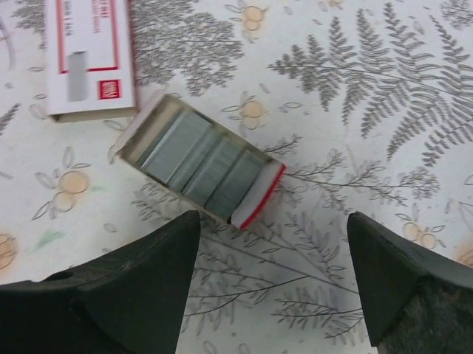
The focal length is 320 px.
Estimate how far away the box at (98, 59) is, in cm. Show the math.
True span ≈ 3.9 cm
Edges: (47, 61), (132, 59)
Span in pixels = sqrt((132 - 47)^2 + (61 - 59)^2) = 85 px
Distance = focal length * true span / span in pixels = 320 * 3.9 / 85 = 14.7 cm
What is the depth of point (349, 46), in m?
0.19
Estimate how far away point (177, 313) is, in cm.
11.7
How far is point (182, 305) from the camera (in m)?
0.12
